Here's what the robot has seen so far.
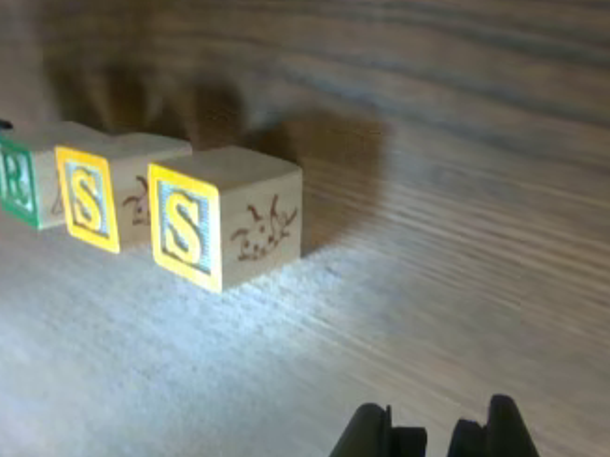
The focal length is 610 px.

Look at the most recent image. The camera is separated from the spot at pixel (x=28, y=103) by 0.281 m.
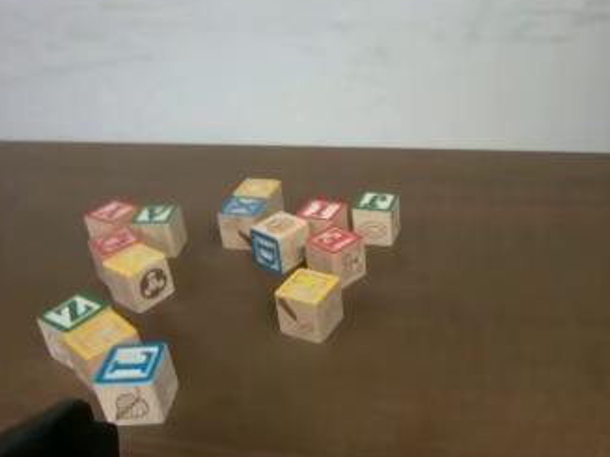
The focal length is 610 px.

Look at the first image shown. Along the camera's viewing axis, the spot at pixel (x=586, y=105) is 0.117 m out.
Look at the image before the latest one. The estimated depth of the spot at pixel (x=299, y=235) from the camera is 0.182 m.
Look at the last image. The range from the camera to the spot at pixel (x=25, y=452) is 0.079 m.
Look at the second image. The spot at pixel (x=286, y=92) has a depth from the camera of 0.625 m.
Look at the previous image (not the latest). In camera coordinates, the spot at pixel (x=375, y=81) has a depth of 0.152 m.
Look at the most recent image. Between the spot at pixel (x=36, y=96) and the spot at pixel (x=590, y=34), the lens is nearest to the spot at pixel (x=590, y=34).
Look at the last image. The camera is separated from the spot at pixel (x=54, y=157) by 0.680 m.
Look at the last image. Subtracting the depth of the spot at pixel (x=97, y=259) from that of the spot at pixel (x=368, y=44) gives 0.134 m.
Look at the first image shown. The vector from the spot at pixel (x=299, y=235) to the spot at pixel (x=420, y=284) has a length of 0.042 m.
